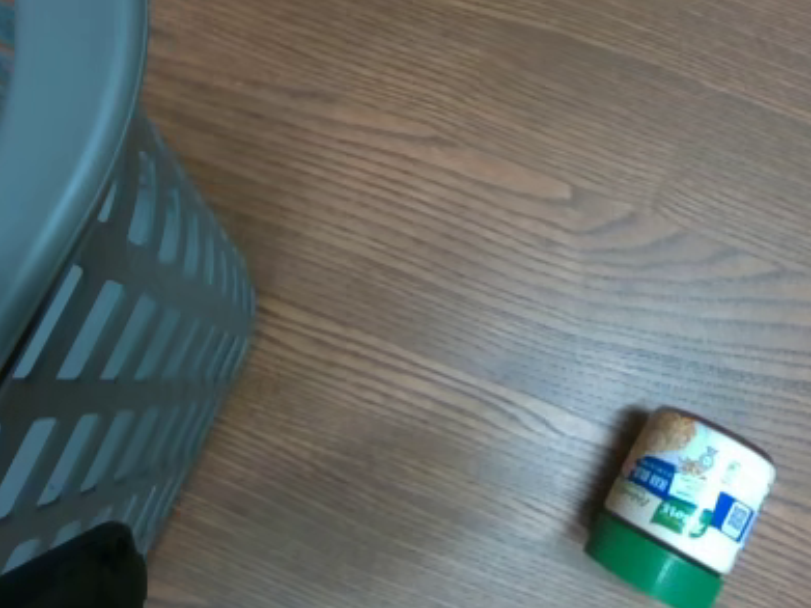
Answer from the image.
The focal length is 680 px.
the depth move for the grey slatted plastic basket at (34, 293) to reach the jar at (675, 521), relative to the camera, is farther
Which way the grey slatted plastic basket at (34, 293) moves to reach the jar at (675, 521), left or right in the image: right.
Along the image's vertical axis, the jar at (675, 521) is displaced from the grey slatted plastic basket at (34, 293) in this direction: down.
